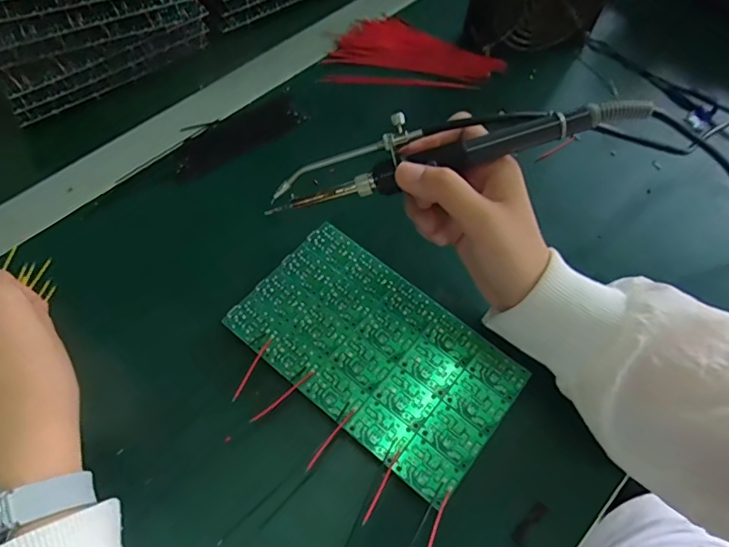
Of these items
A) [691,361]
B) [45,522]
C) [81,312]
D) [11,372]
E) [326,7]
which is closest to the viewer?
[45,522]

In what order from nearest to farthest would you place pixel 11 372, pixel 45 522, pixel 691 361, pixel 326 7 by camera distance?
pixel 45 522
pixel 11 372
pixel 691 361
pixel 326 7

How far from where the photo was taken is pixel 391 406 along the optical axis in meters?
0.301

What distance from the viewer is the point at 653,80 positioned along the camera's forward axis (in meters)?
0.482

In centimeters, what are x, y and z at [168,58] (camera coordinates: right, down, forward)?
(-17.8, -19.6, 45.3)

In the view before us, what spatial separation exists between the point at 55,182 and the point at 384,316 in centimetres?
28.3

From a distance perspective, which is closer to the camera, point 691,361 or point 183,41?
point 691,361

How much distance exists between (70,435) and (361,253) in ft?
0.662

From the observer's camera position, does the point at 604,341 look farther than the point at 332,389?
No

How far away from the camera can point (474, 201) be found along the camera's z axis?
25.6 centimetres

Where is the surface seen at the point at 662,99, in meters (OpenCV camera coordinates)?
(0.285, -0.166, 0.476)

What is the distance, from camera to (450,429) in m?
0.296

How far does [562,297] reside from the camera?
27.2 centimetres

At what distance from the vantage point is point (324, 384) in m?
0.306

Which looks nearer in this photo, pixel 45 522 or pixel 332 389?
pixel 45 522

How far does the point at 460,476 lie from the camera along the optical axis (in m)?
0.283

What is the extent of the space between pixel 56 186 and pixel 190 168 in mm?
104

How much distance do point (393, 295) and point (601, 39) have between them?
14.62 inches

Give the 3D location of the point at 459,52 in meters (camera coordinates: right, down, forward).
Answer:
(0.089, -0.209, 0.471)

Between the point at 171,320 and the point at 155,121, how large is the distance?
0.612 feet

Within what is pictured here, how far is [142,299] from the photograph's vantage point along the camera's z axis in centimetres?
35.4

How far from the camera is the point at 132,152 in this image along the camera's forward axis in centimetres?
40.2

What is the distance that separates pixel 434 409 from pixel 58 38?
0.396 m
